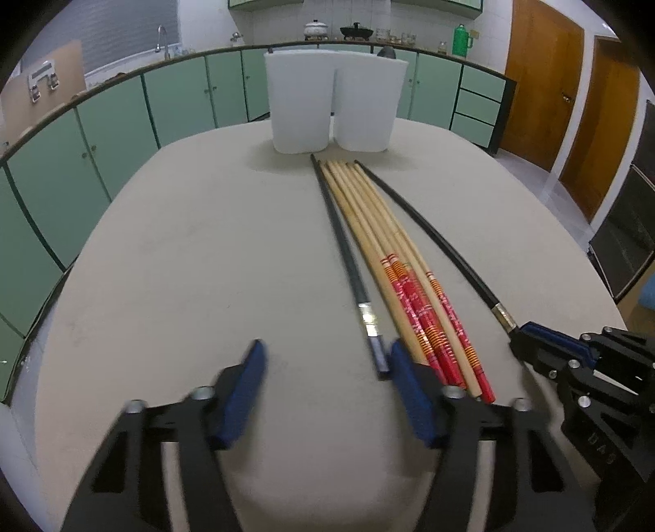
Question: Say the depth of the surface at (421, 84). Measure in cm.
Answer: about 145 cm

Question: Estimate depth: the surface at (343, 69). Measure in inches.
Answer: about 7 in

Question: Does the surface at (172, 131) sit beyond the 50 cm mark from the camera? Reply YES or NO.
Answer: YES

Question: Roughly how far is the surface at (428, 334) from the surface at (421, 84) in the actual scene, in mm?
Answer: about 2171 mm

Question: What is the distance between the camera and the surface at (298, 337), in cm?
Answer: about 13 cm

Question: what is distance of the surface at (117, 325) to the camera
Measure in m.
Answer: about 0.12 m

